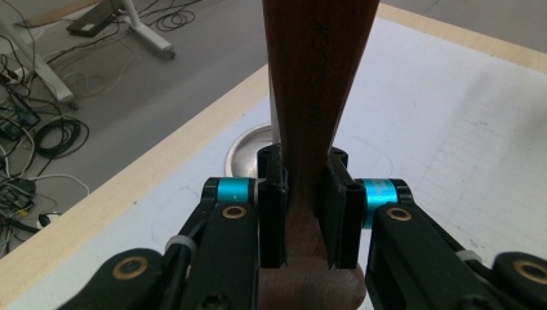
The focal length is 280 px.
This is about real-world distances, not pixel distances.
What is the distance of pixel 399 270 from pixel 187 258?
0.046m

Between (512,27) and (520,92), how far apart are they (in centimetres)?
170.8

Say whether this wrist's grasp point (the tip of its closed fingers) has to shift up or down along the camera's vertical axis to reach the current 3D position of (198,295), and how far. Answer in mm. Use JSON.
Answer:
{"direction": "down", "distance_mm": 16}

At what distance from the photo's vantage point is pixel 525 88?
0.459 meters

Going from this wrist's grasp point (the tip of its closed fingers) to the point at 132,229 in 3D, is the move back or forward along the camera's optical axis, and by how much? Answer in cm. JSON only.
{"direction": "forward", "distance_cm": 21.9}

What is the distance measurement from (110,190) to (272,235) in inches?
14.55

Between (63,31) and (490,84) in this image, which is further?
(63,31)

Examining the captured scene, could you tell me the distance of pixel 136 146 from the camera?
4.040 ft

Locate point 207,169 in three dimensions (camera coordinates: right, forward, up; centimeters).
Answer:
(-9.1, 38.2, -2.0)

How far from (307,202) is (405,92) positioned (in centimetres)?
43.5

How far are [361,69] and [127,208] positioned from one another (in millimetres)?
436

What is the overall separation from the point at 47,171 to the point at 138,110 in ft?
1.489

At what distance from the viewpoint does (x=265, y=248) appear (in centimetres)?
8.2

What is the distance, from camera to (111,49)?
1.679 metres

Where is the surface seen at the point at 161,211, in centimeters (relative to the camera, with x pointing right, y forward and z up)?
(-13.8, 34.6, -6.9)

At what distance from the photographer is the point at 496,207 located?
0.337 metres

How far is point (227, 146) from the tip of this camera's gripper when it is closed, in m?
0.303

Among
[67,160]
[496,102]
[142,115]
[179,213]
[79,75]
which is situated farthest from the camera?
[79,75]

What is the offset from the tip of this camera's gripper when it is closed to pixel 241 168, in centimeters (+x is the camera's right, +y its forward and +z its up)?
(-5.2, 26.2, -1.1)

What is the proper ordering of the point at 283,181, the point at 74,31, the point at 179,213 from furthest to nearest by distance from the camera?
the point at 74,31 > the point at 179,213 > the point at 283,181

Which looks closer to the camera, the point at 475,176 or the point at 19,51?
the point at 475,176

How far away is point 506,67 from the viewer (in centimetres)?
49.2

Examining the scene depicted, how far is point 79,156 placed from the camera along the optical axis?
1.210 m

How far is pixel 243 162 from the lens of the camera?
0.381 meters

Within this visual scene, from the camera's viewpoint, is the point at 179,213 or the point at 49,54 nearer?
the point at 179,213

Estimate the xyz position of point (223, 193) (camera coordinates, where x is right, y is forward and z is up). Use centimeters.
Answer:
(-1.5, 8.6, -1.2)

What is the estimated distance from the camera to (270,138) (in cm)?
40.2
